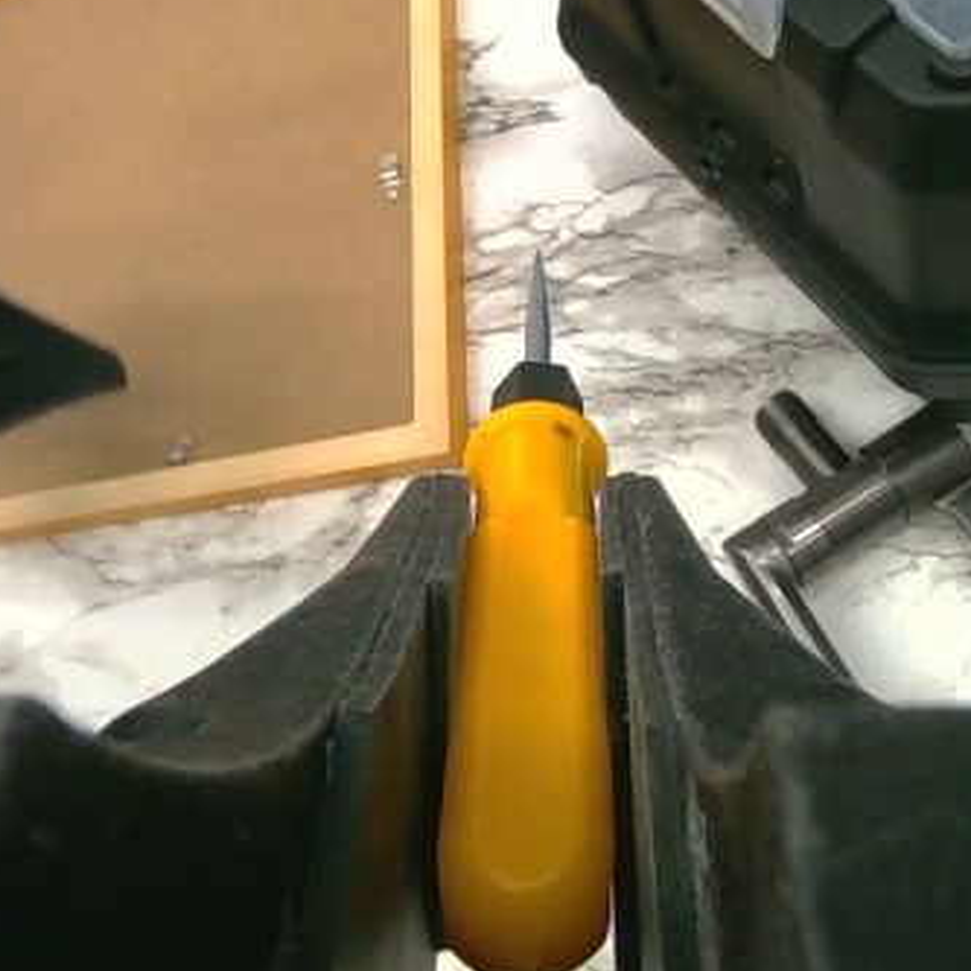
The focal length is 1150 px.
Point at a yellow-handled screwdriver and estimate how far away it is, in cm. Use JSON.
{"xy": [529, 803], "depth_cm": 9.3}
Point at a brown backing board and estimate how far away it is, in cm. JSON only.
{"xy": [138, 123], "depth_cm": 57.5}
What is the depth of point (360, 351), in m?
0.483
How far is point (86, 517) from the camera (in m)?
0.500
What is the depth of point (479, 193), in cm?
50.4
